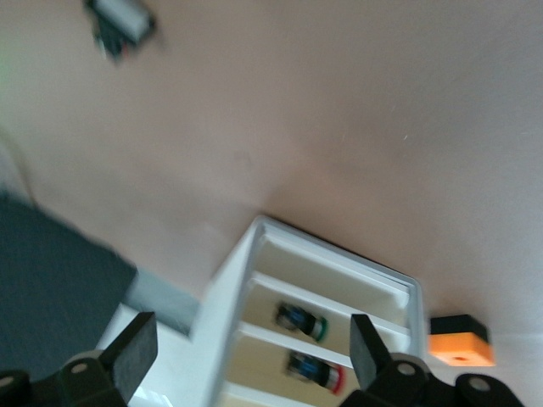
In the wrist camera view, aligning the jaws with the red-capped button near (x=316, y=373) takes a move of seven centimetres right and nineteen centimetres down.
In the pointing direction, the distance still to close between the jaws and the red-capped button near (x=316, y=373) is twenty-six centimetres.
